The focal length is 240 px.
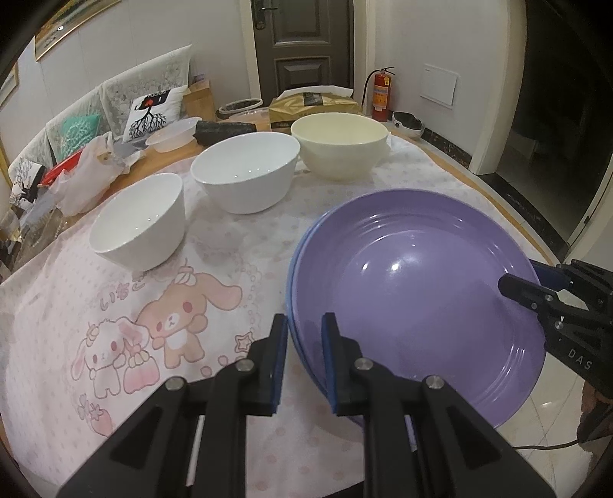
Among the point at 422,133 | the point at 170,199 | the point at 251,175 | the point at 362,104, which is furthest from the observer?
the point at 362,104

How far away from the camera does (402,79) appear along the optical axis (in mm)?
1341

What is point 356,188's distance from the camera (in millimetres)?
268

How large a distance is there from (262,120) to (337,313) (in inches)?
18.98

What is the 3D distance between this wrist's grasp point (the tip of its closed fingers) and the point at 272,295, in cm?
6.0

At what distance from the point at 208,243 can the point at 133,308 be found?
0.104 metres

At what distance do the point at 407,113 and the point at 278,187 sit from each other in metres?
1.774

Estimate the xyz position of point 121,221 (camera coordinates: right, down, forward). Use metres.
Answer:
(-0.211, -0.043, 0.205)

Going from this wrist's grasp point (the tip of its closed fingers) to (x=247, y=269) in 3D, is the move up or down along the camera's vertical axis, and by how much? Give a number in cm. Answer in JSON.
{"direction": "up", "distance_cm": 2.5}

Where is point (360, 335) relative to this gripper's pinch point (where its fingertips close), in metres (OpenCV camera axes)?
(0.036, 0.015, 0.014)

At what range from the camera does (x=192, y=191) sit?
28.8 cm

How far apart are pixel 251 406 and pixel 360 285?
123mm

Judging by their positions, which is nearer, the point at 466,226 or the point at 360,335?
the point at 360,335

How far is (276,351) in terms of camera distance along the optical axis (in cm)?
8.8

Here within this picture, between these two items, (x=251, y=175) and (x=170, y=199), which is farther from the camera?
(x=251, y=175)

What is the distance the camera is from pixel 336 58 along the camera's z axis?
149.5 centimetres

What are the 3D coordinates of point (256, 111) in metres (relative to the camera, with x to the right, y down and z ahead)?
(-0.132, -0.390, 0.520)

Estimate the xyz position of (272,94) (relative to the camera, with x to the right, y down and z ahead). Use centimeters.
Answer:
(-27.8, -138.3, 159.8)

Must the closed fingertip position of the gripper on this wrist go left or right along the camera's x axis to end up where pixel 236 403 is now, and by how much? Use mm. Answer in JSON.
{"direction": "left", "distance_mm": 20}

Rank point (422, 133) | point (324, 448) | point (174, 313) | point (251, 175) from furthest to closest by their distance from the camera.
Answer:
point (422, 133)
point (251, 175)
point (174, 313)
point (324, 448)

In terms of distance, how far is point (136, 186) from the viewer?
0.211 meters

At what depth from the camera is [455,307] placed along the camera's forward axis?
15.3cm

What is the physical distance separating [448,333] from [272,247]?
167 mm

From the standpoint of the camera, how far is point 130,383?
13.2cm

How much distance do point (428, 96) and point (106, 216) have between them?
6.174ft

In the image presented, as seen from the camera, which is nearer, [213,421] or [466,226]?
[213,421]

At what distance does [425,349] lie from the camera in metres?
0.139
